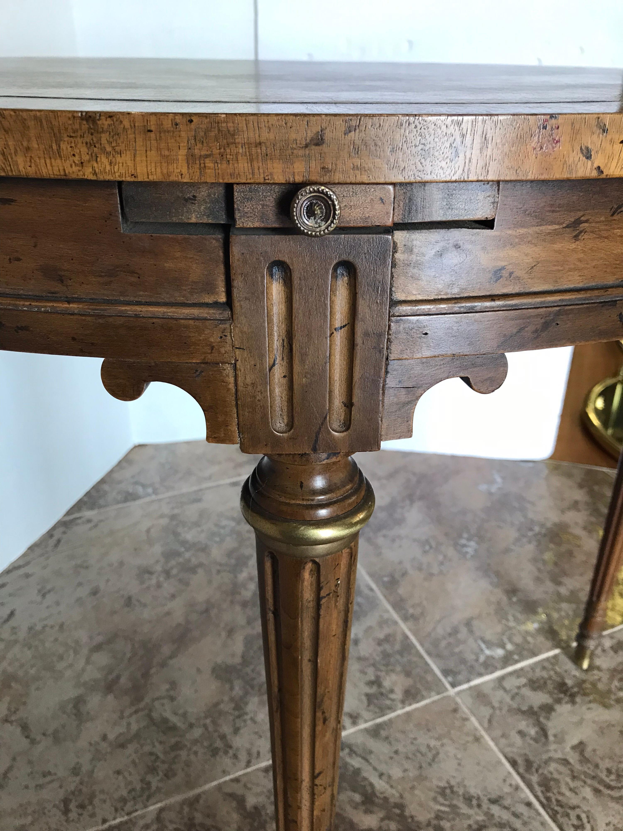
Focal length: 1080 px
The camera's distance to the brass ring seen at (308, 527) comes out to 480 millimeters.
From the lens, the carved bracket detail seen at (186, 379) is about 435 millimeters away.
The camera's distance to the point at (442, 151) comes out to 391 millimeters.
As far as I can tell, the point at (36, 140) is 392 millimeters from the camera.
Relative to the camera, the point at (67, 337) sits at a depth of 433 millimeters.
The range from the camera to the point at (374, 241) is 403 millimeters.
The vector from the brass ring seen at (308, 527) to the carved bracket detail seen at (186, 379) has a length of 93 millimeters.
